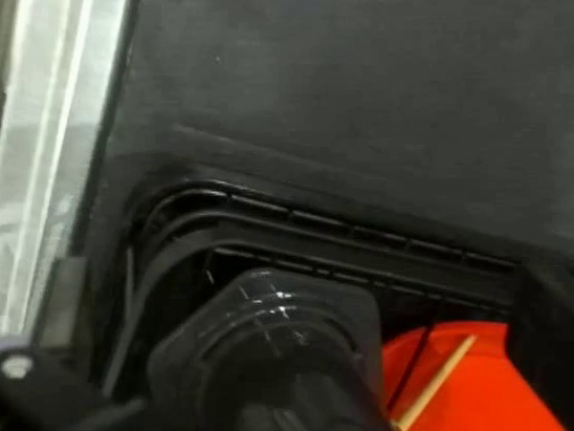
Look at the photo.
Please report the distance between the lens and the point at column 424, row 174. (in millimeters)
375 mm.

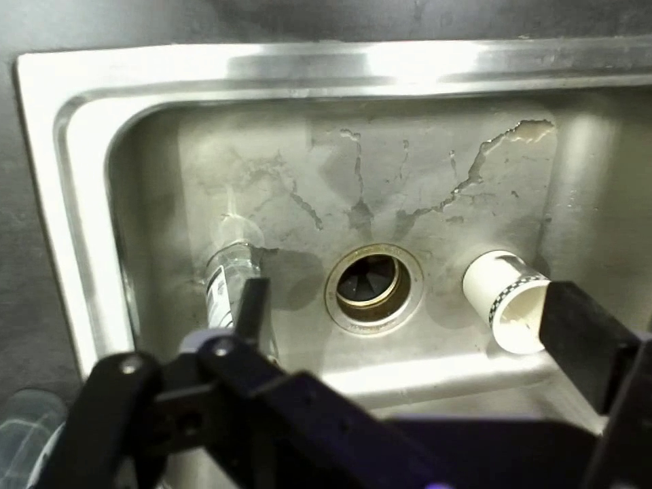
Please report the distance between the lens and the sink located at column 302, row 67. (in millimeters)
319 mm.

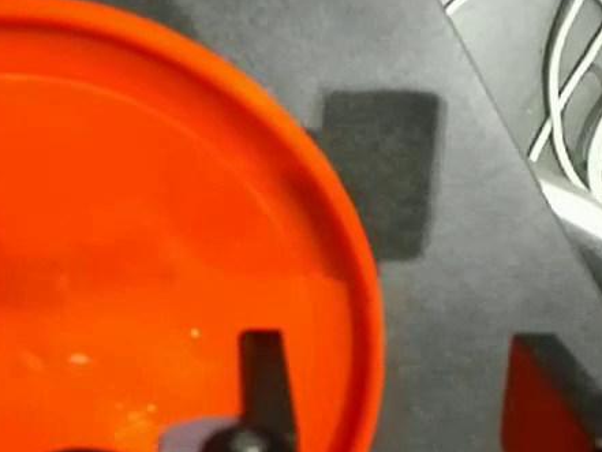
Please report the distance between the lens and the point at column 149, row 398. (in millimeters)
221 mm.

